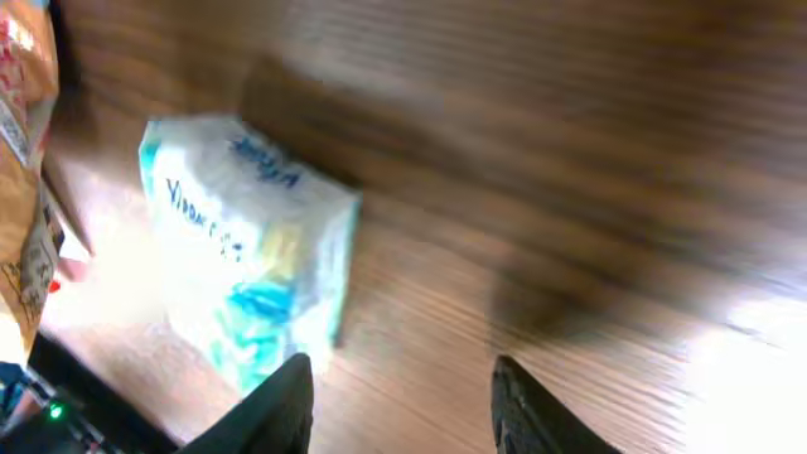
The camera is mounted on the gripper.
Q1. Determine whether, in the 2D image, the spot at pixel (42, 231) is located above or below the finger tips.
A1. In the 2D image, the spot at pixel (42, 231) is above the finger tips.

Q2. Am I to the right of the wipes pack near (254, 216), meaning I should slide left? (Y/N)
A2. Y

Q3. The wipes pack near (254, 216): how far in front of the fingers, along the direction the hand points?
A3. That'd be 0.7 cm.

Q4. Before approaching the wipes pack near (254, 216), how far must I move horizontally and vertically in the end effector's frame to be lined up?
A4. Shift 3.1 cm left and 3.7 cm up.

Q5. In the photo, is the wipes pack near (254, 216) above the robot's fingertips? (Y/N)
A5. Y.

